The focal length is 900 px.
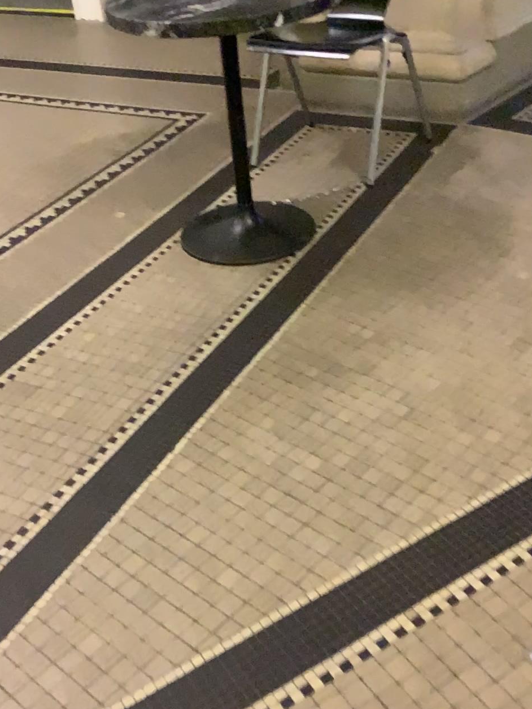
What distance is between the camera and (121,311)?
2533mm

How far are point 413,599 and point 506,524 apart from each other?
27 cm

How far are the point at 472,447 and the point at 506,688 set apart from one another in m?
0.61

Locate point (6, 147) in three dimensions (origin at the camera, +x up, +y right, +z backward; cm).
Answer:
(85, -107, -375)

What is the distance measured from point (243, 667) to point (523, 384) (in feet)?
3.26

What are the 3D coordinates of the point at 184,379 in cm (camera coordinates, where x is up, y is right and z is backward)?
(-6, -20, -223)

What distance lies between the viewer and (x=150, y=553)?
1.74m

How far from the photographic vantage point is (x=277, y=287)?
102 inches

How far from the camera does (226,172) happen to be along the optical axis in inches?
129

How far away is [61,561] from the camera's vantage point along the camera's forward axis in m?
1.74

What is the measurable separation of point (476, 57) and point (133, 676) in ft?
9.53

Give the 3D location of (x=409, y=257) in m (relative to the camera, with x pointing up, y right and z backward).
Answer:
(0.29, 0.42, -2.67)

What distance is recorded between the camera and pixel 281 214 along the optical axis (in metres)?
2.95

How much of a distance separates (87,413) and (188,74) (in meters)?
2.65

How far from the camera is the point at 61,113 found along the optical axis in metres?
4.05

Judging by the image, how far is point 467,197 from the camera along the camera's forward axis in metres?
2.97

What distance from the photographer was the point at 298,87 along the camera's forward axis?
3881 millimetres

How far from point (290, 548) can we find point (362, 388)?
21.3 inches
